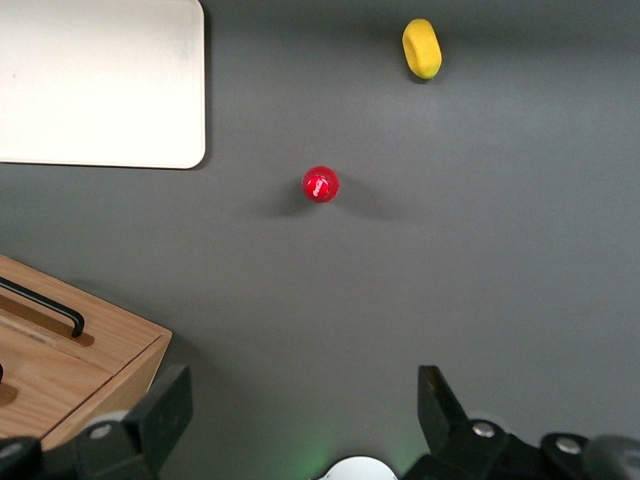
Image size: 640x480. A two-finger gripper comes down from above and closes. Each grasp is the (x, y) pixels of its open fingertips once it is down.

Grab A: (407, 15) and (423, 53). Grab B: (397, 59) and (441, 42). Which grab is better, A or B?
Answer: B

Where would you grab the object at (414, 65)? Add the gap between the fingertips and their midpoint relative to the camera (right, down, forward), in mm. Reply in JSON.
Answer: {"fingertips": [[393, 59], [446, 43]], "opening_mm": 84, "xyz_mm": [145, -287, 581]}

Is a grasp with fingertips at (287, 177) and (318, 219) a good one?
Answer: No

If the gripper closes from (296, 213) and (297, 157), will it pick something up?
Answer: No

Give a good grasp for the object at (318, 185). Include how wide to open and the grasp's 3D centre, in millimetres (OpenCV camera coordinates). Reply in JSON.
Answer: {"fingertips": [[296, 178], [344, 193]], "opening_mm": 69, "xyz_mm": [-6, -74, 524]}

